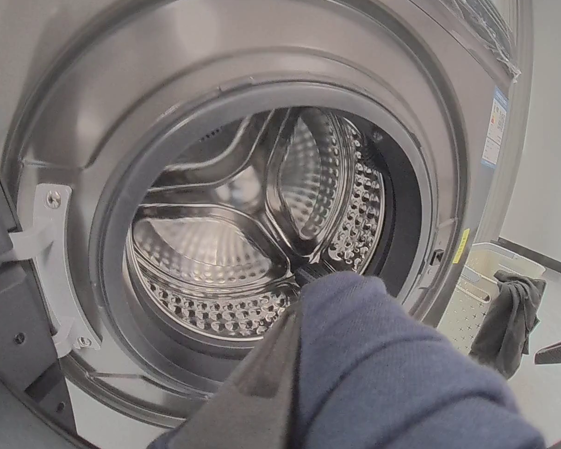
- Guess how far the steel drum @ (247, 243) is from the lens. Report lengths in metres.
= 0.509
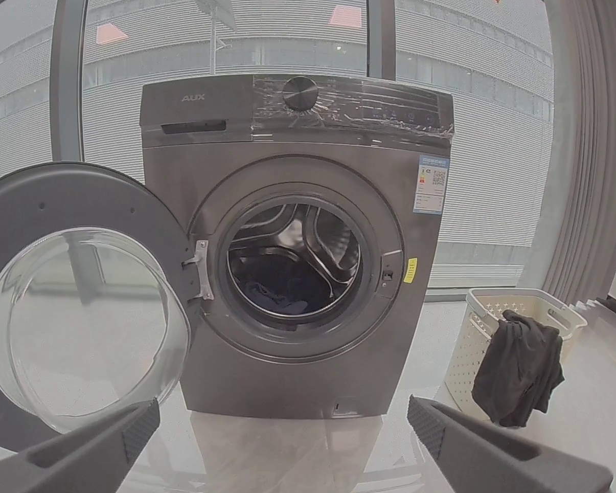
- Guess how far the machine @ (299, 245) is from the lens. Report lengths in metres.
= 0.813
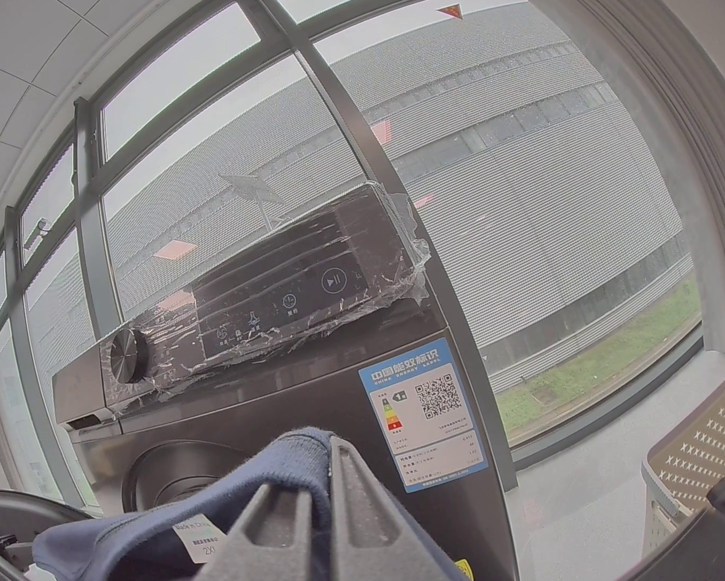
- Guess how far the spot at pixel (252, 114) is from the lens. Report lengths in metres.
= 1.078
